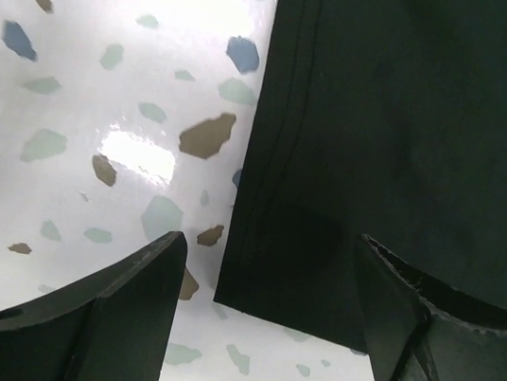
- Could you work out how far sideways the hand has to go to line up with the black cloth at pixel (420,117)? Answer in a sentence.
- In the left-right direction, the black cloth at pixel (420,117) is displaced from the claw by 65 mm right.
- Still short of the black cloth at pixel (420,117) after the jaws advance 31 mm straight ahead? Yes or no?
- Yes
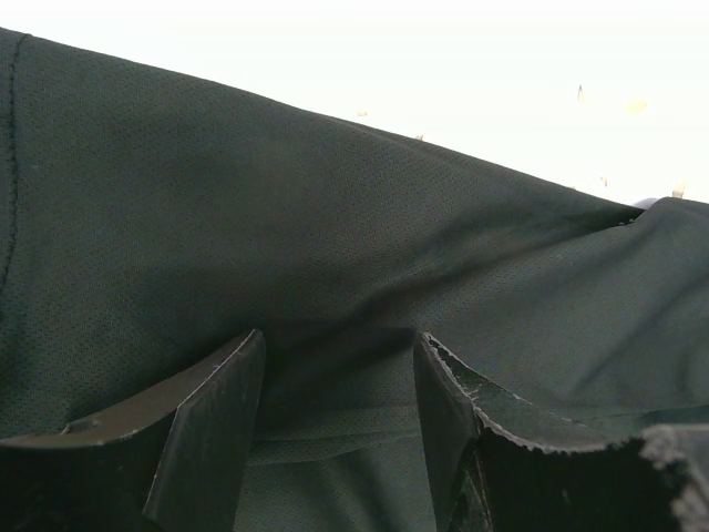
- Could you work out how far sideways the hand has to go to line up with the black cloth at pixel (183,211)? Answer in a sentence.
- In the left-right direction, the black cloth at pixel (183,211) is displaced from the claw by 45 mm left.
